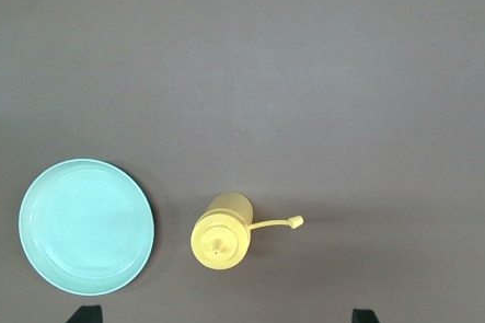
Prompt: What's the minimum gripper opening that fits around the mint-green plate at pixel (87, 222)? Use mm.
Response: From the image, the width of the mint-green plate at pixel (87, 222) is estimated at 197 millimeters.

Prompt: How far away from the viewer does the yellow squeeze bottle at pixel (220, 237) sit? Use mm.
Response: The camera sees the yellow squeeze bottle at pixel (220, 237) at a depth of 438 millimeters.

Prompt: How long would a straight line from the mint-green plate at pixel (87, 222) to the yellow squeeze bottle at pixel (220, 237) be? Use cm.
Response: Measured in 3D, the distance from the mint-green plate at pixel (87, 222) to the yellow squeeze bottle at pixel (220, 237) is 28.0 centimeters.

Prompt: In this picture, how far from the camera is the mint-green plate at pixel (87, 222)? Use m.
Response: The range from the camera to the mint-green plate at pixel (87, 222) is 0.620 meters.

